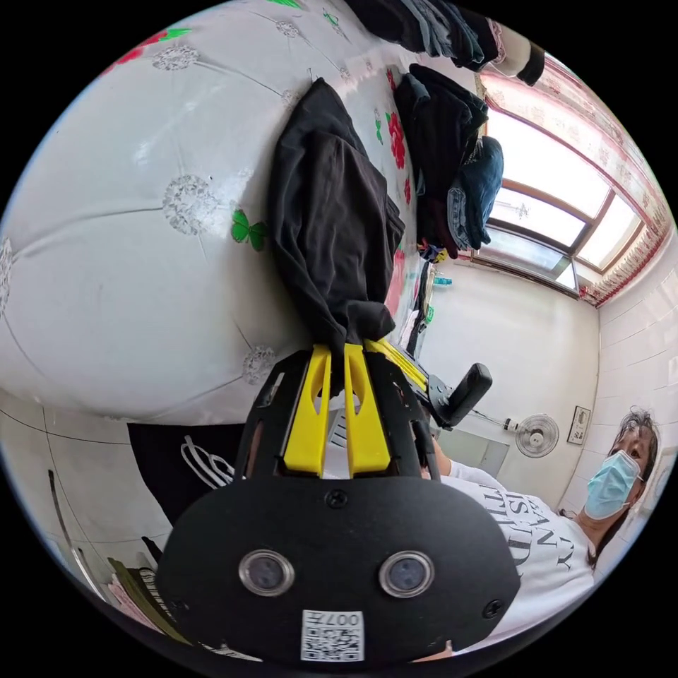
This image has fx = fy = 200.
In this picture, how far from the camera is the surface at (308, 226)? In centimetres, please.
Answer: Roughly 13.9 cm from the viewpoint.
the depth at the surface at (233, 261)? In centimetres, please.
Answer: 9.8 cm.
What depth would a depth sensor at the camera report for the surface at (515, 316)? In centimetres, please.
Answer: The surface at (515, 316) sits about 157.9 cm away.
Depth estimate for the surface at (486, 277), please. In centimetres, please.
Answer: Around 174.9 cm.
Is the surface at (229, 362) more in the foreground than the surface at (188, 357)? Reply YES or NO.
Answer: NO
